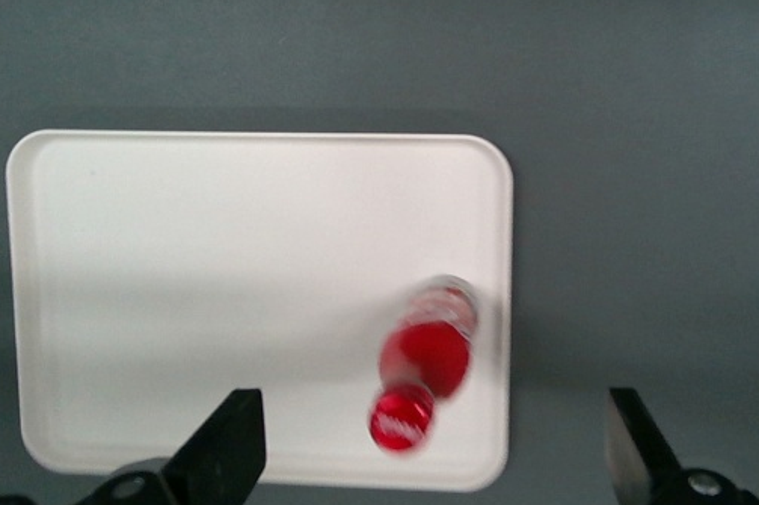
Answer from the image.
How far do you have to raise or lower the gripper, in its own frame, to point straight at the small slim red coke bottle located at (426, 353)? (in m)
down 0.052 meters
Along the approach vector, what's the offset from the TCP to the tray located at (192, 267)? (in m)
0.282 meters
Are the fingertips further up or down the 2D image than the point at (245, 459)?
up
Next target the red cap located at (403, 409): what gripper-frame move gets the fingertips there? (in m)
left 0.021 meters, down 0.065 meters, forward 0.120 meters
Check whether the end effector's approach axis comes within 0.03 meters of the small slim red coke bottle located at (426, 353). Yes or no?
no
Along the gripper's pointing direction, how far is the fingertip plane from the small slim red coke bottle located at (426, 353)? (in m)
0.160 meters
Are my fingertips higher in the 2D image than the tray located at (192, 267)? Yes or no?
no
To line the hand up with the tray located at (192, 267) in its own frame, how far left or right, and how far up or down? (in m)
left 0.200 meters, down 0.035 meters
